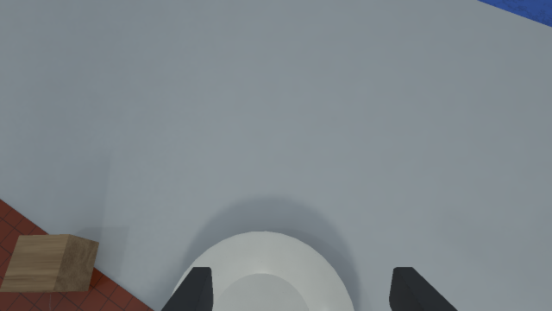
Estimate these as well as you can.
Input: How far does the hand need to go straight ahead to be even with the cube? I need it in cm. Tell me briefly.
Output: 10.5 cm along the approach axis.
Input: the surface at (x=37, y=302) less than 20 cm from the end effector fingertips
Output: nope
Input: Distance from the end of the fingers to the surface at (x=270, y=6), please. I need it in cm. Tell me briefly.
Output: About 39.5 cm.
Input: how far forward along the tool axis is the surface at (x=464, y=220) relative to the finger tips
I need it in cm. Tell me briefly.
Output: Roughly 15.2 cm.
